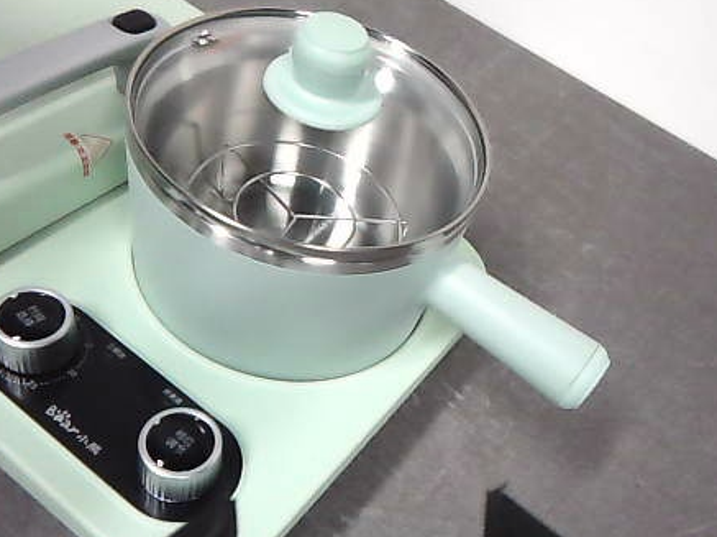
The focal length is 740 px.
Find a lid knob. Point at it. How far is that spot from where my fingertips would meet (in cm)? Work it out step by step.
Where the fingertips would meet: at (365, 518), depth ≈ 12.3 cm
Lid knob: at (322, 84), depth ≈ 29.0 cm
Forward = object depth - fingertip depth = 29.0 - 12.3 = 16.7 cm
Right of the fingertips ≈ -1.6 cm
Down from the fingertips ≈ -13.0 cm
Distance = sqrt(forward^2 + right^2 + down^2) = sqrt(16.7^2 + (-1.6)^2 + (-13.0)^2) = 21.2 cm
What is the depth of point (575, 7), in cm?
65.1
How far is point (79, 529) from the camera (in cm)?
29.1
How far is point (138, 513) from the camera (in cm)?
29.2
